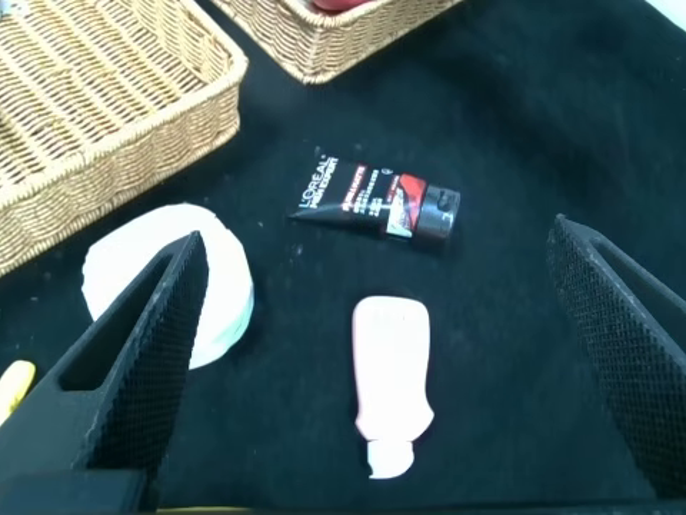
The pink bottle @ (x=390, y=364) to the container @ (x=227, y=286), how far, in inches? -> Around 4.6 inches.
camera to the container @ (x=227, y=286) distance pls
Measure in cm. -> Somewhere near 29.1 centimetres.
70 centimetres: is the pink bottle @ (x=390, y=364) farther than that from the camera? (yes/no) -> No
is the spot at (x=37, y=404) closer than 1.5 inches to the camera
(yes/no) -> No
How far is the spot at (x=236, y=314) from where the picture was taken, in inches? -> I'd say 11.4 inches.
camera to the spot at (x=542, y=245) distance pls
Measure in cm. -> 41.7 centimetres from the camera.
